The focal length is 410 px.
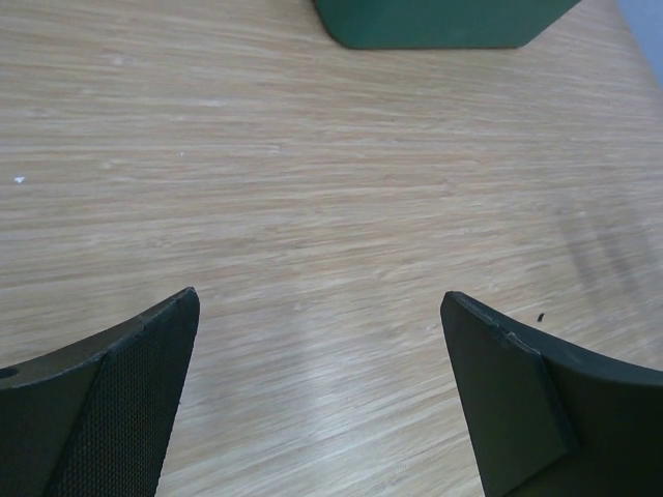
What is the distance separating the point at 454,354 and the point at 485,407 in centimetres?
2.8

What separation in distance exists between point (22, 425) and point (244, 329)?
0.555 feet

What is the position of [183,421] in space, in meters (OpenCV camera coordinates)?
(-0.074, 0.085, 0.201)

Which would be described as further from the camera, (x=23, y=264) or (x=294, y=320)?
(x=294, y=320)

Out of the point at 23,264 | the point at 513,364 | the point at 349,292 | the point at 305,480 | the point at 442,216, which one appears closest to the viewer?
the point at 513,364

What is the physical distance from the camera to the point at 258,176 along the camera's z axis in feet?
0.876

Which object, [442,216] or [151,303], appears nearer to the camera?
[151,303]

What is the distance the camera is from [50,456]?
0.224 ft

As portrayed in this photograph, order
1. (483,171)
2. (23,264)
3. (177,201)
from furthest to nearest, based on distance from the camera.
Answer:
(483,171), (177,201), (23,264)

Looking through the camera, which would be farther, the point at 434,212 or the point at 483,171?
the point at 483,171

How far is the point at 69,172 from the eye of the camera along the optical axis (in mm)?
217

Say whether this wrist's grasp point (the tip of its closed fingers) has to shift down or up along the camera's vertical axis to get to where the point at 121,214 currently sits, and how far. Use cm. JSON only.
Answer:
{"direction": "up", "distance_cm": 3.8}

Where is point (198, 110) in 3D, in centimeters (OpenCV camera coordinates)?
(-8.7, -9.2, 26.4)

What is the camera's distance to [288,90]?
303 millimetres

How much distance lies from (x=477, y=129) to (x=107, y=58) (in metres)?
0.312

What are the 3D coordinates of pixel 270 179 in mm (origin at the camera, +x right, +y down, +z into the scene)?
(-41, -47, 270)

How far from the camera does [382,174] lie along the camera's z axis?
0.315 meters

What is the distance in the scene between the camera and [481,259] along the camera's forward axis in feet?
1.087

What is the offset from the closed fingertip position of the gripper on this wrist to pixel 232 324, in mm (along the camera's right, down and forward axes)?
(-53, 23, 79)

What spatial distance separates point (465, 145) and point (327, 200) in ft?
0.543

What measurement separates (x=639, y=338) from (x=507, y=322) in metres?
0.381

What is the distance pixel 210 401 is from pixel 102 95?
0.188 m

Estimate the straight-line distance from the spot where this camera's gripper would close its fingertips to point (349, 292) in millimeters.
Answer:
120

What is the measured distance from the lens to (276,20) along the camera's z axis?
32.1 cm

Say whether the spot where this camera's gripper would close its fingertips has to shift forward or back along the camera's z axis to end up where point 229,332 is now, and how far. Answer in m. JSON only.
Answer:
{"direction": "forward", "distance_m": 0.076}

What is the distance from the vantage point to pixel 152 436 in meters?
0.109

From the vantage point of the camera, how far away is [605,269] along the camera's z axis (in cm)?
40.4
